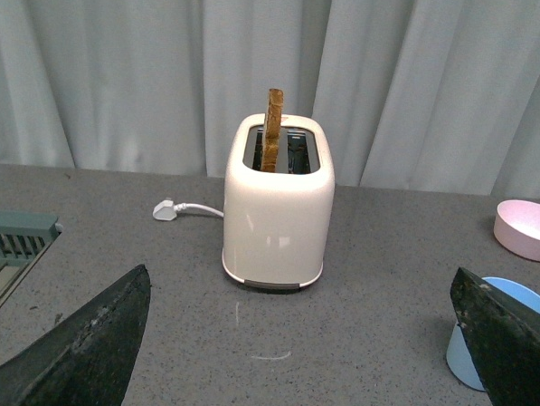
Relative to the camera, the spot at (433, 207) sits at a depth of 67.2 centimeters.
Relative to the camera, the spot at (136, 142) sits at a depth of 68.8 centimeters.
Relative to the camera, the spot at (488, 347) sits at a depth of 8.4 centimeters.
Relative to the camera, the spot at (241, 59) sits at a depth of 59.0 centimeters.
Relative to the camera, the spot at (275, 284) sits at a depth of 44.6 centimeters.
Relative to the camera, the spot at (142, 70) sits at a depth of 60.9 centimeters.
